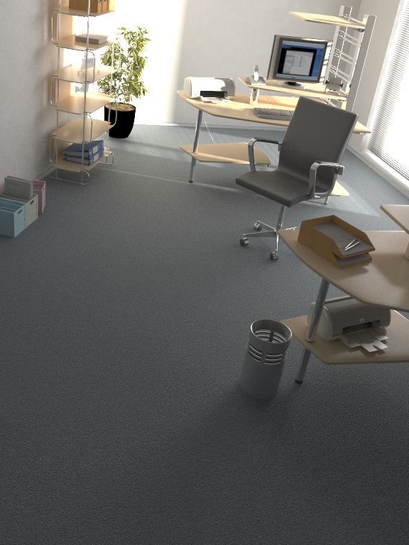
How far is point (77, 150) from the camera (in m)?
5.561
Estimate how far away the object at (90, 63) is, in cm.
524.5
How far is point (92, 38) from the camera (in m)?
5.218
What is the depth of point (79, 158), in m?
5.601
